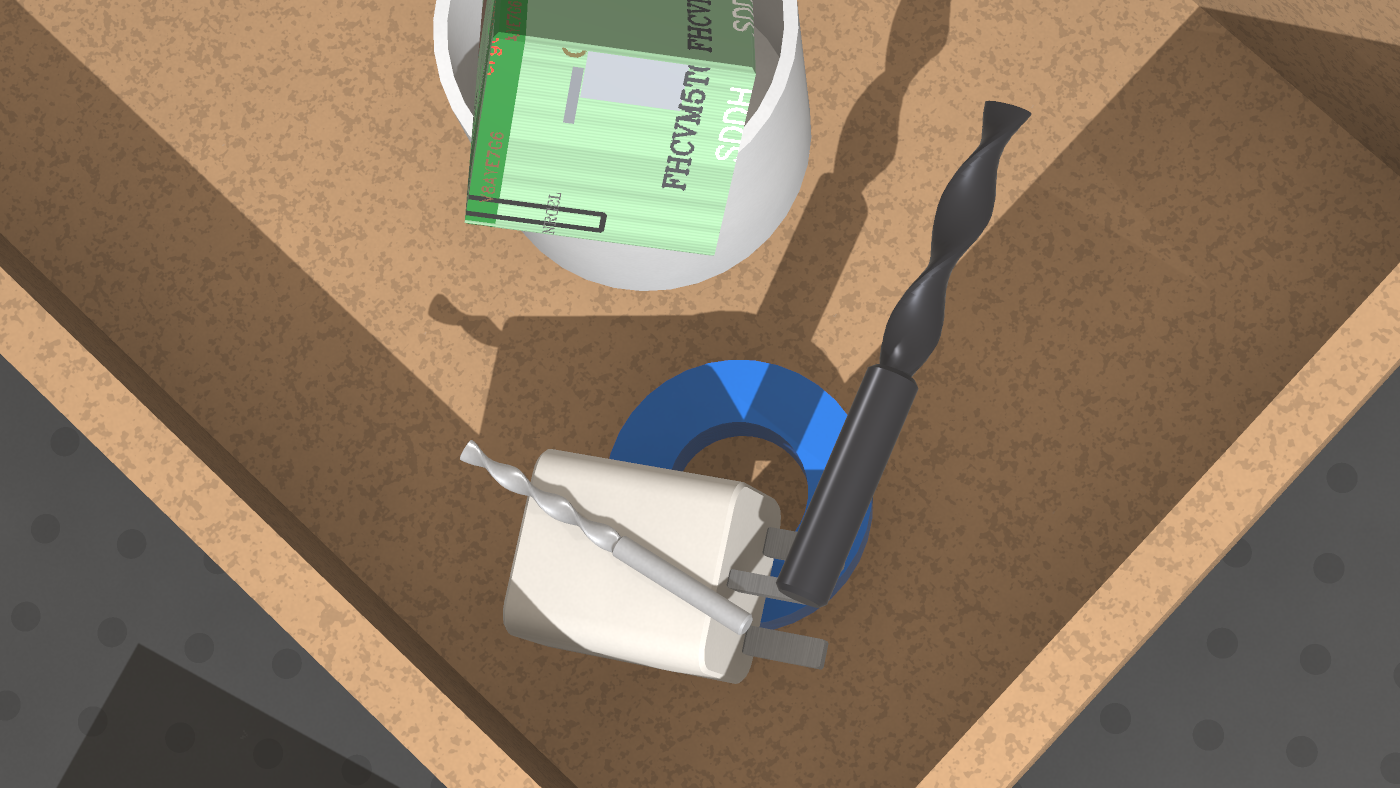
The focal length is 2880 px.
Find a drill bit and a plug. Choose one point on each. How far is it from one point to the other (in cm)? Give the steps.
Drill bit: at (617, 544), depth ~ 61.0 cm
Plug: at (626, 603), depth ~ 61.2 cm
Offset in the image plane ~ 1.3 cm
Depth offset = 61.2 - 61.0 = 0.2 cm
Straight-line distance = sqrt(offset in the image plane**2 + depth offset**2) = sqrt(1.3**2 + 0.2**2) = 1.3 cm
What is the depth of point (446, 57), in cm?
60.9
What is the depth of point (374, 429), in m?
0.682
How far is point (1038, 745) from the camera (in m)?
0.542
